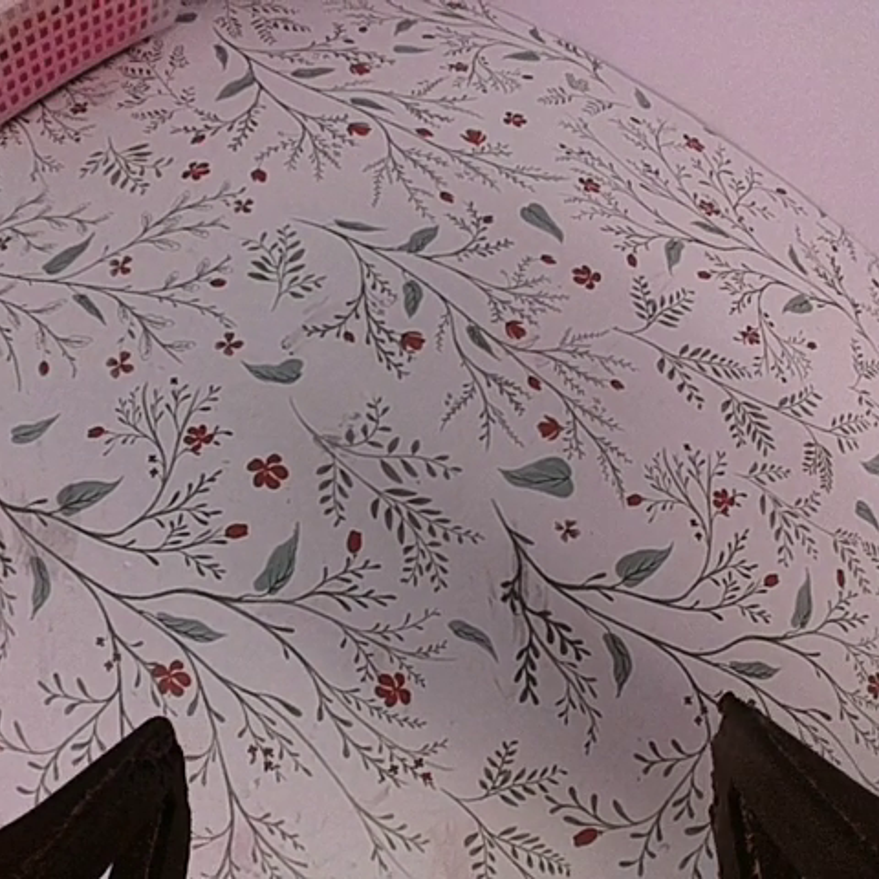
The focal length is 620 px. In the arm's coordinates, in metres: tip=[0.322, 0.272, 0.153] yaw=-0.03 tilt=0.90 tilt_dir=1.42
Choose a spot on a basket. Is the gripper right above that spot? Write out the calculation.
Basket: at (19, 50)
Going straight down, the gripper lands at: (393, 734)
Offset right in the picture ≈ -0.254 m
Offset up in the picture ≈ 0.353 m
Picture right, in the arm's axes = (cos(yaw), sin(yaw)) = (cos(-0.03), sin(-0.03)) = (1.000, -0.030)
Picture up, in the arm's axes = (-sin(yaw), cos(yaw)) = (0.030, 1.000)
Move = offset right × picture right + offset up × picture up = -0.254 × (1.000, -0.030) + 0.353 × (0.030, 1.000) = (-0.243, 0.361) m
New position = tip + move = (0.322, 0.272) + (-0.243, 0.361) = (0.079, 0.633) m
Length of the move = √((-0.243)² + 0.361²) = 0.435 m
Lined up (within 0.02 m)? 0.435 ≥ 0.02, so no
